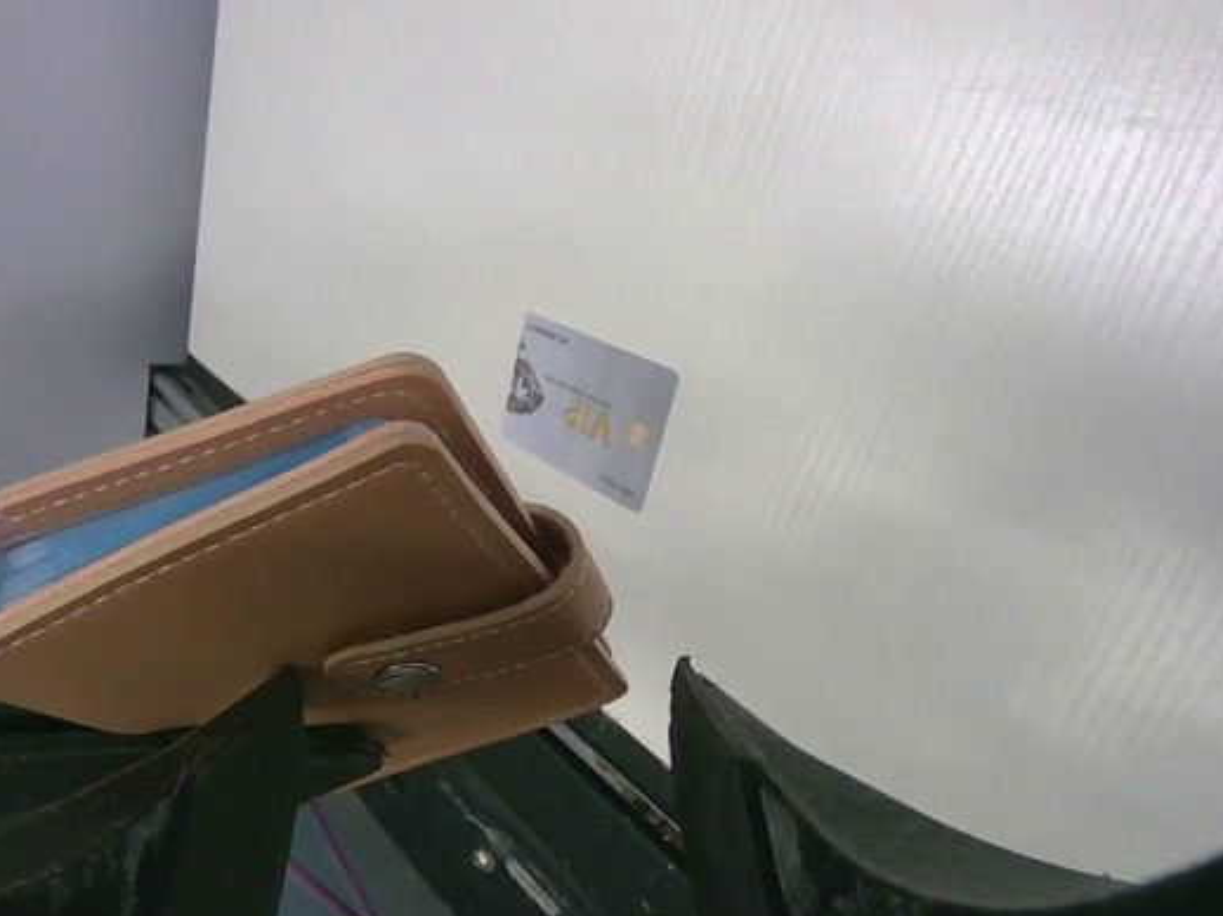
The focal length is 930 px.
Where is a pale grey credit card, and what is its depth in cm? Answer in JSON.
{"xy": [589, 402], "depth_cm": 35.5}
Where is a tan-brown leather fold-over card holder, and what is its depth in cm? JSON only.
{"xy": [331, 530], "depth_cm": 10.6}
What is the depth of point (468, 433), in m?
0.111
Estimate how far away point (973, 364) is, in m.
0.243
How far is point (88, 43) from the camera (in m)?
0.584
